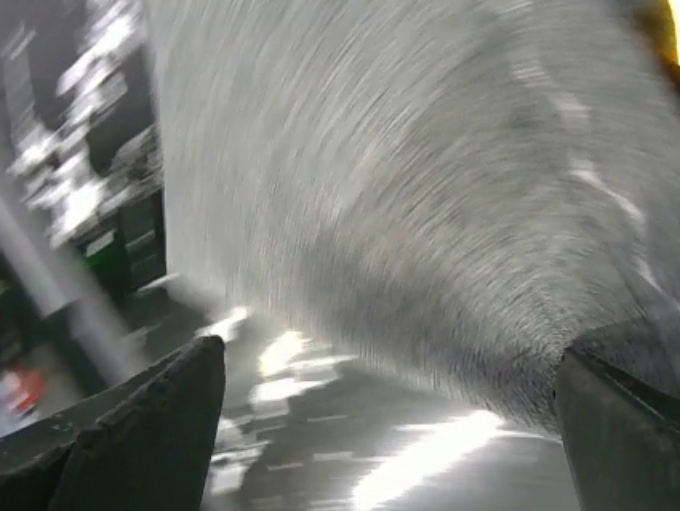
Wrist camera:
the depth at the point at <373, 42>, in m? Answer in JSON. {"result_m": 0.153}
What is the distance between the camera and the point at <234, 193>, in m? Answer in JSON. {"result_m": 0.207}
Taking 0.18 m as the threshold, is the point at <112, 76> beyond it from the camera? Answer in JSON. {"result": true}
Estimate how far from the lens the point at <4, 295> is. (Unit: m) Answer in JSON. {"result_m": 0.334}
